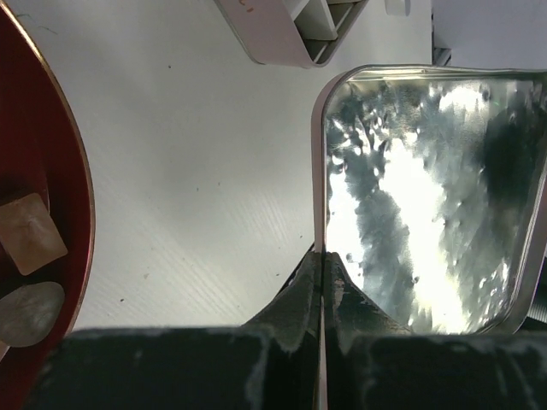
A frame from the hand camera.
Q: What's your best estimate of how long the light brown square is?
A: It measures roughly 35 millimeters.
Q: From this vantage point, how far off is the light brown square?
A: It's about 169 millimeters away.
